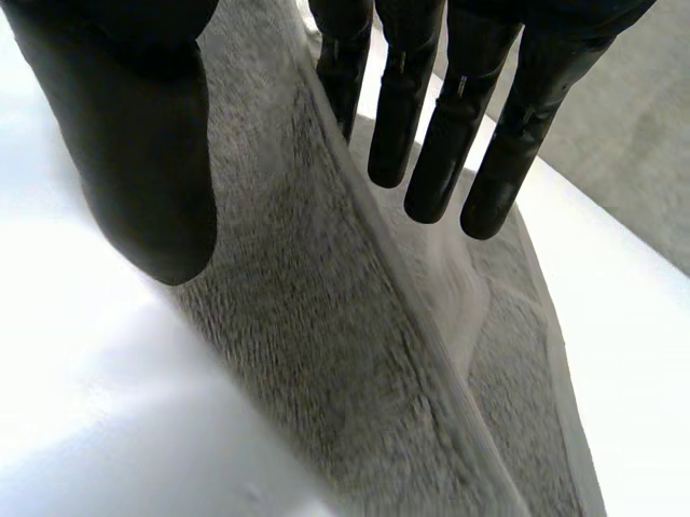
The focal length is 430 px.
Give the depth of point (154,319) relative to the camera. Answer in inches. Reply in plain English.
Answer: 5.9 in.
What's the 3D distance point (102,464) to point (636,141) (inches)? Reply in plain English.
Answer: approx 26.4 in
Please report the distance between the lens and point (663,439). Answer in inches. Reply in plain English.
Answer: Maybe 9.7 in.
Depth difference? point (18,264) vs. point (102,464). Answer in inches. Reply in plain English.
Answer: About 1.1 in further away.
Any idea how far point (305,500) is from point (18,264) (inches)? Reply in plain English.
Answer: 4.9 in
